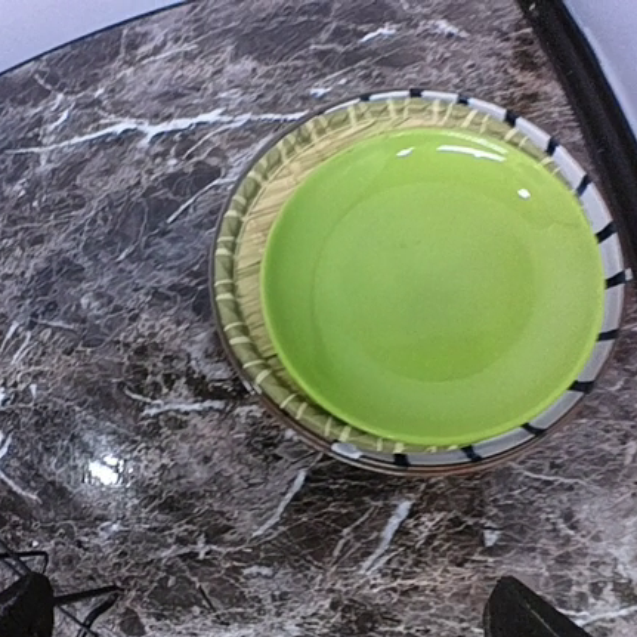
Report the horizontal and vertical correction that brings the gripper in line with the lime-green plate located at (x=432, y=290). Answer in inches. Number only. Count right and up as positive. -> (+2.7, +0.9)
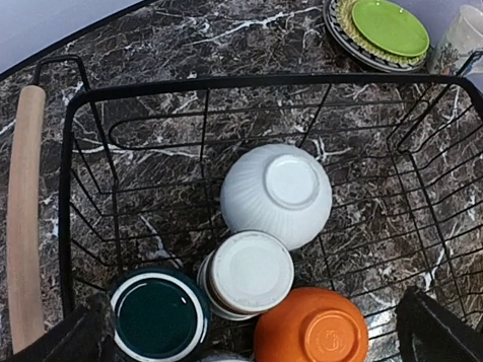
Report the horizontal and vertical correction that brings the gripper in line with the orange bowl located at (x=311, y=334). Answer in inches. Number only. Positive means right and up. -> (+1.9, -6.9)
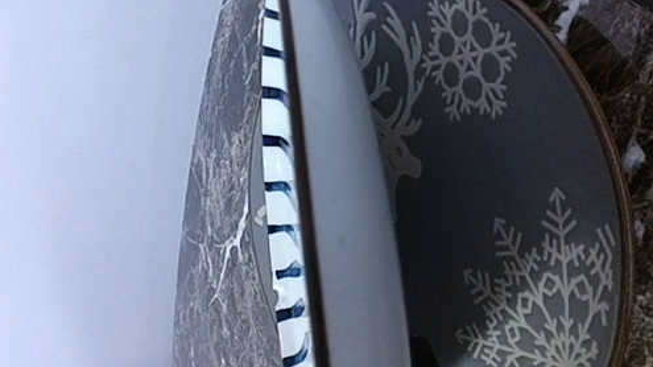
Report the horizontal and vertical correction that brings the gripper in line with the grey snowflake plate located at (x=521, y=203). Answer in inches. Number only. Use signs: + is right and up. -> (+1.6, +0.5)
